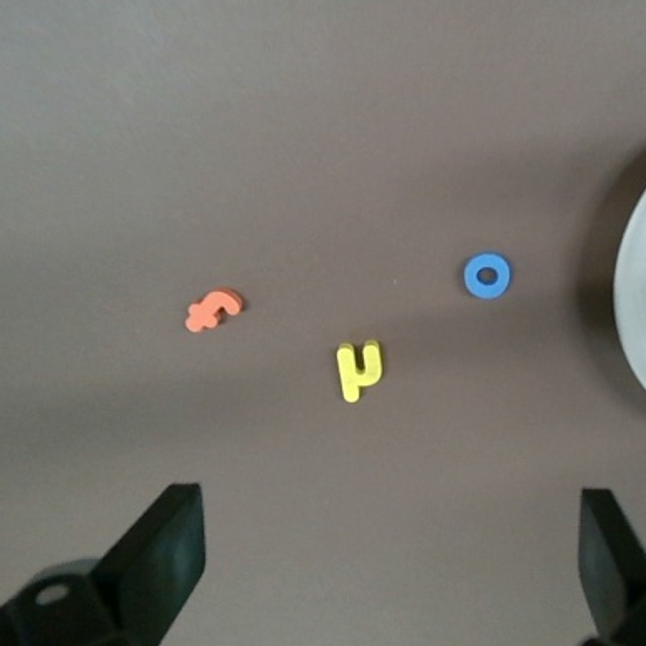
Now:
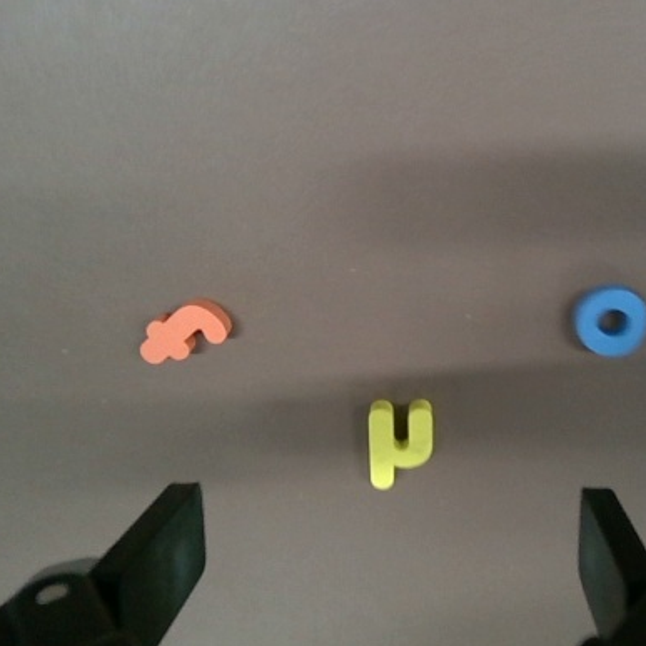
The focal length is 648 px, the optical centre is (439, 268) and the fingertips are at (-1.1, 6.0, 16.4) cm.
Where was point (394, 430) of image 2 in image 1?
[355, 361]
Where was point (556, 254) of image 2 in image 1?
[448, 231]
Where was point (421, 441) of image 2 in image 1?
[373, 367]
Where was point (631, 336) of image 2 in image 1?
[501, 284]
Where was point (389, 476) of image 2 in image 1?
[356, 393]
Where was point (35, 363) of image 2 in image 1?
[119, 340]
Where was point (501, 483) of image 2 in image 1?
[432, 392]
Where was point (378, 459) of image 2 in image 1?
[346, 382]
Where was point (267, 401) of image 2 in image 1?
[270, 351]
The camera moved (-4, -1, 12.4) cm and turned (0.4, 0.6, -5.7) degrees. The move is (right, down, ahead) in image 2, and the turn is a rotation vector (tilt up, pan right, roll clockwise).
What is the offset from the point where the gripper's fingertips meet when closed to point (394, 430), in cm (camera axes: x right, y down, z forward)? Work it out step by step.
In image 1: (355, 361)
Lens distortion: small
With the camera's turn undone = (355, 361) rotated by (-0.4, -0.6, 5.7) degrees = (339, 357)
Shift in y = 357 − 430 = -73 px
Pixels from centre = 357 − 268 = 89 px
Depth = (focal length × move down − pixels from centre × move ahead) / shift = (648 × (-1) − 89 × 12.4) / (-73) = (-648 − 1103.6) / (-73) = -1751.6 / (-73) = 24.0 cm
Right of the camera = (x − centre x) × depth / focal length = (394 − 439) × 24.0 / 648 = -1.7 cm
Down from the camera = (y − centre y) × depth / focal length = (430 − 268) × 24.0 / 648 = 6.0 cm
Offset = (right, down, depth) − fingertips = (-1.7, 6.0, 24.0) − (-1.1, 6.0, 16.4) = (-0.6, 0.0, 7.6) cm
Between the fingers? no
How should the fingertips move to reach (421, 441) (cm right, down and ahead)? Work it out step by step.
In image 1: (373, 367)
Lens distortion: small
With the camera's turn undone = (373, 367) rotated by (-0.4, -0.6, 5.7) degrees = (356, 364)
Shift in y = 364 − 441 = -77 px
Pixels from centre = 364 − 268 = 96 px
Depth = (focal length × move down − pixels from centre × move ahead) / shift = (648 × (-1) − 96 × 12.4) / (-77) = (-648 − 1190.4) / (-77) = -1838.4 / (-77) = 23.9 cm
Right of the camera = (x − centre x) × depth / focal length = (421 − 439) × 23.9 / 648 = -0.7 cm
Down from the camera = (y − centre y) × depth / focal length = (441 − 268) × 23.9 / 648 = 6.4 cm
Offset = (right, down, depth) − fingertips = (-0.7, 6.4, 23.9) − (-1.1, 6.0, 16.4) = (0.4, 0.4, 7.5) cm
Between the fingers? no
